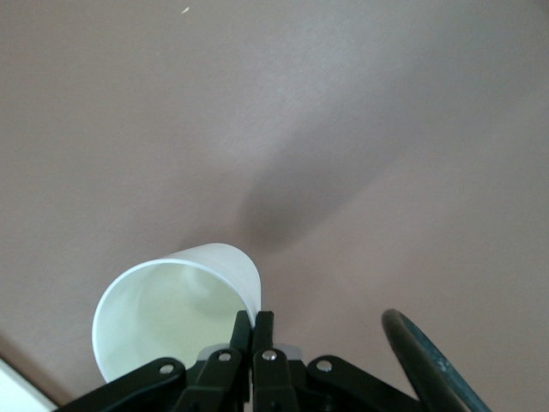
[INFO] estimated 3D distance, the point at (123, 136) to the point at (40, 369): 22.7 centimeters
[INFO] measured depth of the point at (15, 81): 26.0 centimeters
[INFO] nearer of the point at (380, 258) and the point at (226, 372): the point at (226, 372)
[INFO] the point at (123, 136) z distance from camera: 27.1 centimeters
[INFO] the point at (496, 125) ↔ the point at (380, 258) distance: 15.1 centimeters
[INFO] camera depth of the point at (328, 172): 28.2 centimeters
[INFO] depth reading for the point at (40, 369): 30.0 centimeters
